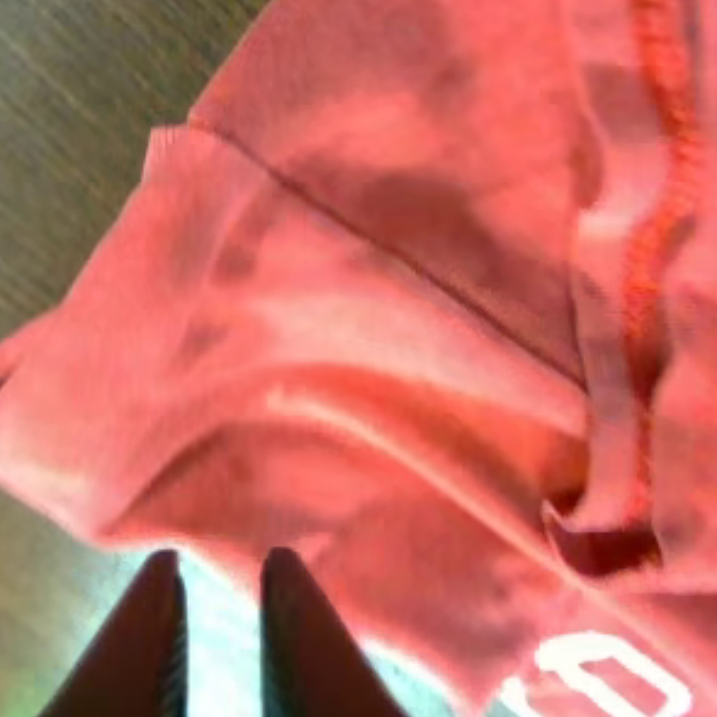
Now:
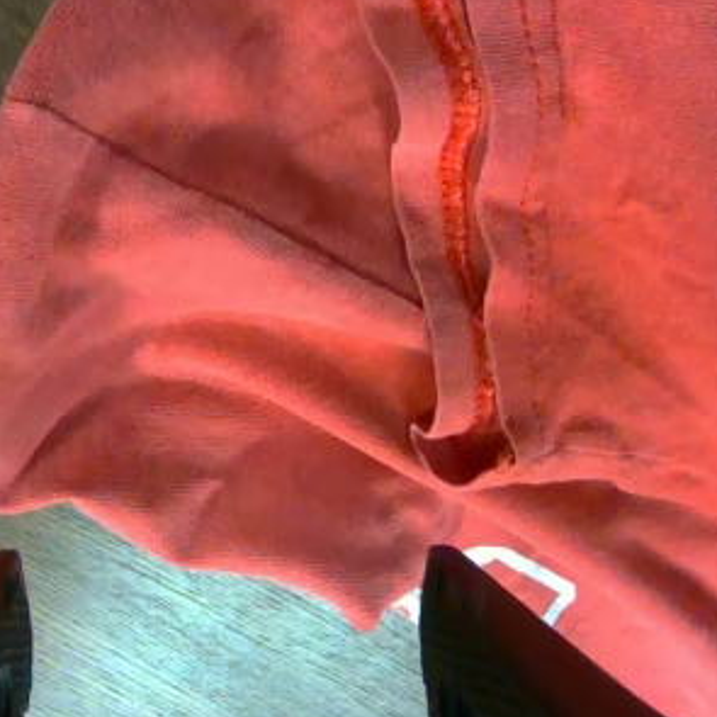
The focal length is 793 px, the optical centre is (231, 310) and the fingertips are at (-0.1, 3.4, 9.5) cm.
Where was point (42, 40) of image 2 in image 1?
[235, 66]
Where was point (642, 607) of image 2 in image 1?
out of view
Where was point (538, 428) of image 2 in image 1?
[691, 535]
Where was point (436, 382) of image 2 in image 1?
[588, 472]
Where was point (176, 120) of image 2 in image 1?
[354, 161]
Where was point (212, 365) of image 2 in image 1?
[341, 416]
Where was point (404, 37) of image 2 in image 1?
[621, 99]
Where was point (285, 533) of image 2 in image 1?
[395, 600]
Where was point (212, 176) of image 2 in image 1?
[384, 224]
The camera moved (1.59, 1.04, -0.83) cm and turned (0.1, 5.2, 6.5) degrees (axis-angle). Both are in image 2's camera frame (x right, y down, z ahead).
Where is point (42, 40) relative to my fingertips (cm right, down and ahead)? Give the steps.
Same point in image 1: (235, 66)
Lens distortion: small
Without the rotation = (235, 66) rotated by (-0.1, -5.2, -6.5) degrees = (135, 71)
Shift in x = 135 − 42 = 93 px
Pixels from centre = 135 − 231 = -96 px
Depth = (focal length × move right − pixels from centre × move ahead) / shift = (793 × 1.59 − (-96) × (-0.83)) / 93 = (1260.87 − 79.68) / 93 = 1181.19 / 93 = 12.7 cm
Right of the camera = (x − centre x) × depth / focal length = (42 − 231) × 12.7 / 793 = -3.0 cm
Down from the camera = (y − centre y) × depth / focal length = (40 − 310) × 12.7 / 793 = -4.3 cm
From the fingertips = (right, down, depth) − fingertips = (-3.0, -4.3, 12.7) − (-0.1, 3.4, 9.5) = (-2.9, -7.7, 3.2) cm
Between the fingers? no
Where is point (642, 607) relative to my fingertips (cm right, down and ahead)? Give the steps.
Same point in image 1: out of view, so can't triangulate
Estimated depth ≈ 20.6 cm
Right of the camera = (x − centre x) × depth / focal length = (642 − 231) × 20.6 / 793 = 10.7 cm
Down from the camera = (y − centre y) × depth / focal length = (607 − 310) × 20.6 / 793 = 7.7 cm
From the fingertips = (right, down, depth) − fingertips = (10.7, 7.7, 20.6) − (-0.1, 3.4, 9.5) = (10.8, 4.3, 11.1) cm
Between the fingers? no
